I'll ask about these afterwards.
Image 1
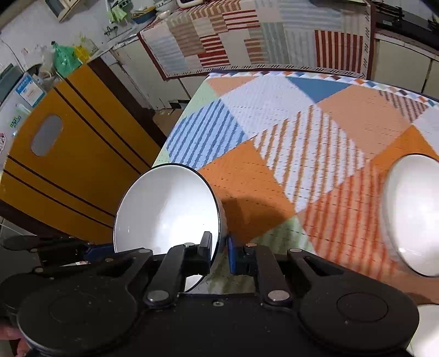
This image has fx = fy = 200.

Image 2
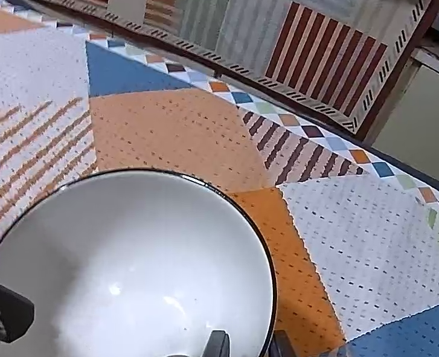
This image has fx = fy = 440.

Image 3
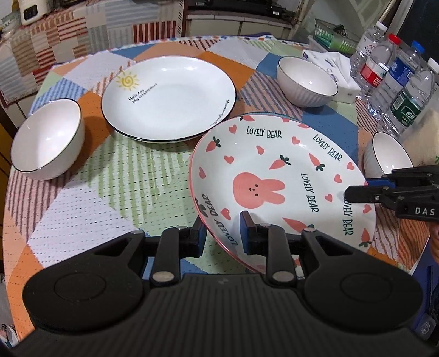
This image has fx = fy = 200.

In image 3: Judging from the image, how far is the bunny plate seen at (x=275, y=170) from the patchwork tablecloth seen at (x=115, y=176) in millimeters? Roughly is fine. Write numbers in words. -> One hundred eighty-six millimetres
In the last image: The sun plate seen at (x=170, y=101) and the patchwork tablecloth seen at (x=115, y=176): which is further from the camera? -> The sun plate
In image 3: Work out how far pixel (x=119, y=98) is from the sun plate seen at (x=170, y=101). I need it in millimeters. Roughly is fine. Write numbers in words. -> Eighty-two millimetres
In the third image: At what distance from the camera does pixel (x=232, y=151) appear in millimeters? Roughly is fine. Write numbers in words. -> Two hundred eight millimetres
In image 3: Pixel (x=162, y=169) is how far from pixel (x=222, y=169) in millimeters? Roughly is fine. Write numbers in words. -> Eighty-six millimetres
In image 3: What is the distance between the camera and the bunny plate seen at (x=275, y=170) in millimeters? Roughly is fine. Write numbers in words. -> Two hundred thirteen millimetres
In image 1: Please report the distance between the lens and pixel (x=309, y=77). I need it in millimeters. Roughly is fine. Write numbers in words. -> Two hundred ninety-one millimetres
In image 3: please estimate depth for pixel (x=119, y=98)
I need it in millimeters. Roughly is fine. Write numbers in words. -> Two hundred seventy-three millimetres
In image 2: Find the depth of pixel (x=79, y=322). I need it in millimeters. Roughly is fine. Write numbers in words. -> One hundred seventy-seven millimetres
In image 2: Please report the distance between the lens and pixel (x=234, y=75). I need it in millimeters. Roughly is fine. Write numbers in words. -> One thousand two hundred one millimetres
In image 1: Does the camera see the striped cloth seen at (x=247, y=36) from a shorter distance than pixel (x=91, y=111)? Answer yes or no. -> No
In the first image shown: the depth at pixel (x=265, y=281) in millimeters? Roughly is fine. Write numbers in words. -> Sixty-six millimetres
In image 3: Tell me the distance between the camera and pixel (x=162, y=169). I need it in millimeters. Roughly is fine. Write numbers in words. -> Two hundred forty-one millimetres
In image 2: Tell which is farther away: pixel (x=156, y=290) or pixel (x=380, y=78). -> Pixel (x=380, y=78)
